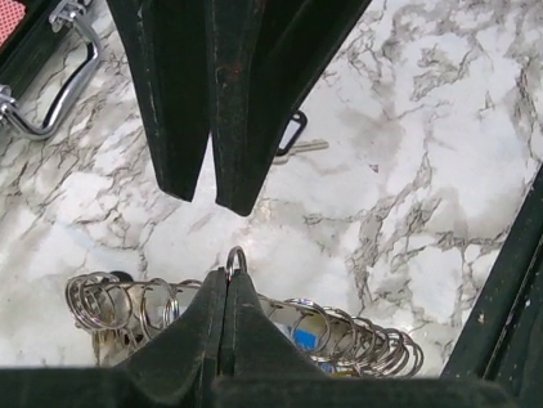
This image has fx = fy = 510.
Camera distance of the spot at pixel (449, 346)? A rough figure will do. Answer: 33 cm
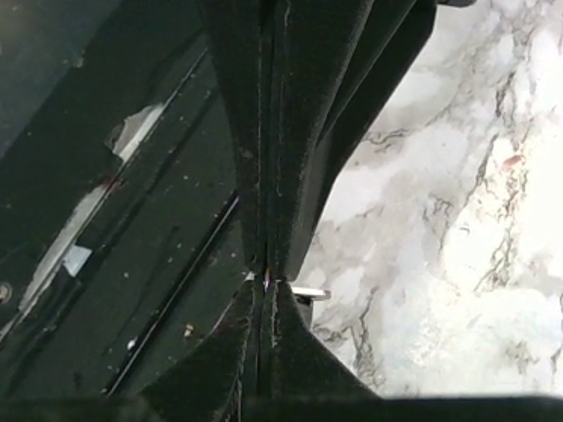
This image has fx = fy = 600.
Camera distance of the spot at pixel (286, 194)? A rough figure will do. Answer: 13 cm
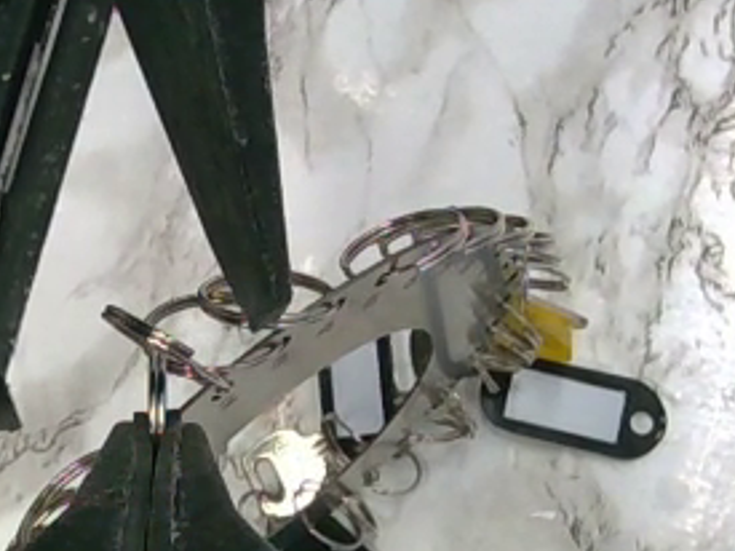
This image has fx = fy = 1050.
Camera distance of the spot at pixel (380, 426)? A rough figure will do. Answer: 30 cm
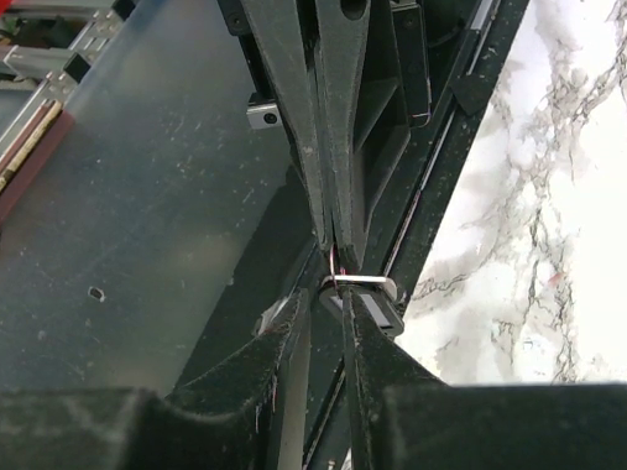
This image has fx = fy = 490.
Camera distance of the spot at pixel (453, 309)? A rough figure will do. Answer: 34 cm
